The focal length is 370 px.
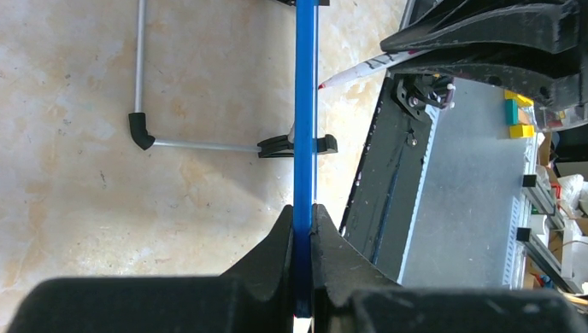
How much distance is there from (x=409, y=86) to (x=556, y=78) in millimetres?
313

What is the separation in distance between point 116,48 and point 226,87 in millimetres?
86

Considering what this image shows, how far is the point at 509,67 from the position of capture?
0.205 meters

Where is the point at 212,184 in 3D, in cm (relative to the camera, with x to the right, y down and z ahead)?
(-6.4, 1.4, 29.4)

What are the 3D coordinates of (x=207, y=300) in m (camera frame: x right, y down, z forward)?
(-0.008, 0.012, 0.033)

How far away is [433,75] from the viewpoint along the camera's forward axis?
51.8 cm

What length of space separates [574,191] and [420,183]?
3387mm

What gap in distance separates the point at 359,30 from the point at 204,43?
21.2cm

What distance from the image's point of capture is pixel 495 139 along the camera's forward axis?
0.706 m

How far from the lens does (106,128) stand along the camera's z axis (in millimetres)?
244

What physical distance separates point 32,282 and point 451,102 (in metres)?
0.566

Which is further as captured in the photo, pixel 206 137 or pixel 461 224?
pixel 461 224

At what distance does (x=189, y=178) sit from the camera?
28.1 cm

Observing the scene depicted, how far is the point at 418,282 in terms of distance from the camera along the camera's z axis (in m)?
0.487

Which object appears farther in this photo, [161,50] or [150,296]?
[161,50]

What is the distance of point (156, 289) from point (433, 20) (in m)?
0.268

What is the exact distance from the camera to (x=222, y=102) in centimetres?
30.4

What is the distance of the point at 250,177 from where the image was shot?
12.55 inches

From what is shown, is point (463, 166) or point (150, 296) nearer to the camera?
point (150, 296)

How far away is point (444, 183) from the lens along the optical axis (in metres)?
0.551

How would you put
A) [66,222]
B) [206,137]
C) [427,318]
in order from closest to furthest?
[427,318] < [66,222] < [206,137]

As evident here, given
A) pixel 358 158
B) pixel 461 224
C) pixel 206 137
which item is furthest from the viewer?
pixel 461 224

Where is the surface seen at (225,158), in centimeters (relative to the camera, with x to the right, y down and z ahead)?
(-5.6, -0.7, 30.3)
